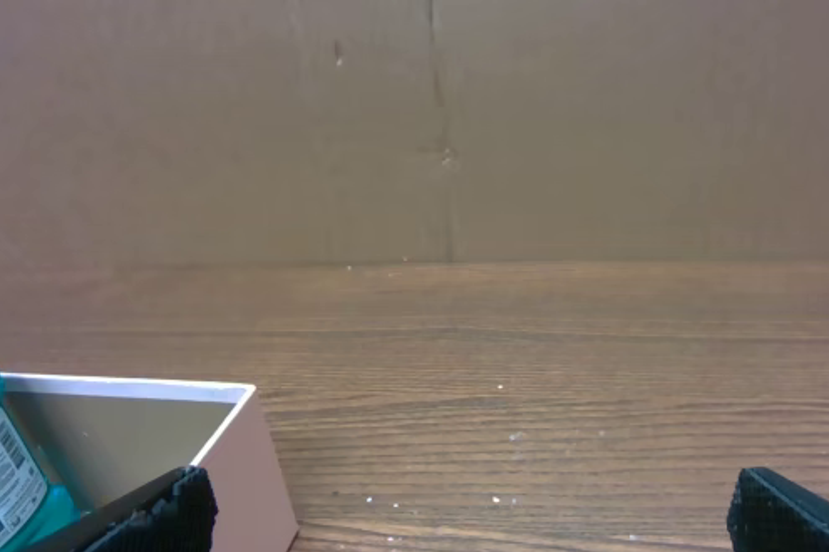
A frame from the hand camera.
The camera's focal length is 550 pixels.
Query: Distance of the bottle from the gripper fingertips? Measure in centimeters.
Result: The separation between the fingertips and the bottle measures 28.9 centimetres.
